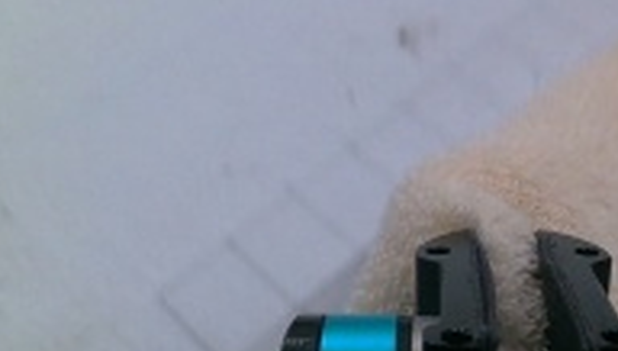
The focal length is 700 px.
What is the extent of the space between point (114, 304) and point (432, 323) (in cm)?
9.3

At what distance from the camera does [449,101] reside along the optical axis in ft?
0.609

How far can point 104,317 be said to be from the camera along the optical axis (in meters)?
0.155

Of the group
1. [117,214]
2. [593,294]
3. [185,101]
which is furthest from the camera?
[185,101]

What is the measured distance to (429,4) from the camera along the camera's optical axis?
0.208 metres

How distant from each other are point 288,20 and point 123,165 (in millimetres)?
63

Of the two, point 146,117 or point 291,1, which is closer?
point 146,117

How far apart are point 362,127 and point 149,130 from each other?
0.052 meters

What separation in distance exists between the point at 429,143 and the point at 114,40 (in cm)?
9.0

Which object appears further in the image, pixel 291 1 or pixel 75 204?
pixel 291 1

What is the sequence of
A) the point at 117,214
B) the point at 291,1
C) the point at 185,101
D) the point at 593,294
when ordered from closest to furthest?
1. the point at 593,294
2. the point at 117,214
3. the point at 185,101
4. the point at 291,1

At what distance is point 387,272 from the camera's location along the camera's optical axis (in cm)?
14.8

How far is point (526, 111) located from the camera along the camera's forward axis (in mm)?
181

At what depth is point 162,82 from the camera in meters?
0.195

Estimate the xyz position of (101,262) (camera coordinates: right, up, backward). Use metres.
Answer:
(-0.045, -0.020, -0.163)

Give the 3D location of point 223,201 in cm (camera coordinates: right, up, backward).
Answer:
(-1.9, -0.6, -17.1)

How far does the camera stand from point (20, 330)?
0.154 metres

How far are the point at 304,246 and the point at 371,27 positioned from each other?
0.243 ft

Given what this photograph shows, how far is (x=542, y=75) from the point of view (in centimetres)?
18.9

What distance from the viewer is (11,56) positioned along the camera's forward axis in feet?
0.666

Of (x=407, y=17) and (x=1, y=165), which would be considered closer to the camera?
(x=1, y=165)

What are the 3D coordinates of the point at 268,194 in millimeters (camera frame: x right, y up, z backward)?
(-9, -5, -171)

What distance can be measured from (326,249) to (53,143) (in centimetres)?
7.3
